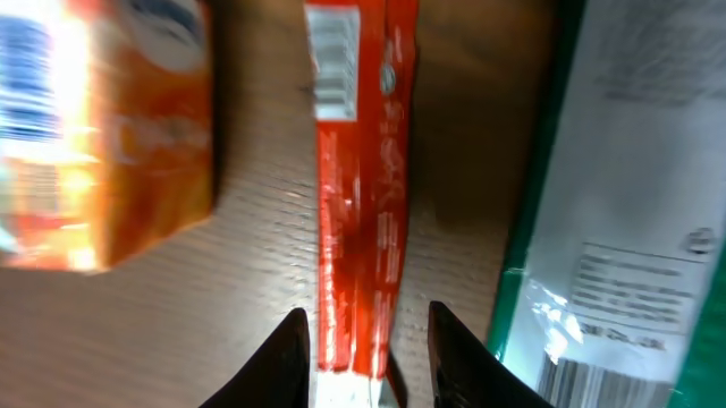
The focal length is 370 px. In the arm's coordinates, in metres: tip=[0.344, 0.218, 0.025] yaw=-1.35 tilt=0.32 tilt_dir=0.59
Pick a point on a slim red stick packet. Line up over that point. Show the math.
Slim red stick packet: pixel (361, 204)
Spot straight below the gripper: (369, 297)
Offset right in the image ≈ -0.002 m
Offset up in the image ≈ 0.031 m
Image right, in the arm's axes = (cos(yaw), sin(yaw)) = (cos(-1.35), sin(-1.35)) = (0.219, -0.976)
Image up, in the arm's axes = (-sin(yaw), cos(yaw)) = (0.976, 0.219)
Move = offset right * image right + offset up * image up = -0.002 * (0.219, -0.976) + 0.031 * (0.976, 0.219) = (0.030, 0.009) m
Target = tip + move = (0.344, 0.218) + (0.030, 0.009) = (0.374, 0.227) m
Distance to move = sqrt(0.030^2 + 0.009^2) = 0.031 m
Already lined up (within 0.02 m)? 0.031 >= 0.02, so no
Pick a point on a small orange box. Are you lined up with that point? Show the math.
Small orange box: pixel (126, 136)
Spot straight below the gripper: (369, 297)
Offset right in the image ≈ -0.053 m
Offset up in the image ≈ 0.051 m
Image right, in the arm's axes = (cos(yaw), sin(yaw)) = (cos(-1.35), sin(-1.35)) = (0.219, -0.976)
Image up, in the arm's axes = (-sin(yaw), cos(yaw)) = (0.976, 0.219)
Move = offset right * image right + offset up * image up = -0.053 * (0.219, -0.976) + 0.051 * (0.976, 0.219) = (0.038, 0.063) m
Target = tip + move = (0.344, 0.218) + (0.038, 0.063) = (0.382, 0.281) m
Distance to move = sqrt(0.038^2 + 0.063^2) = 0.074 m
Lined up (within 0.02 m)? 0.074 >= 0.02, so no
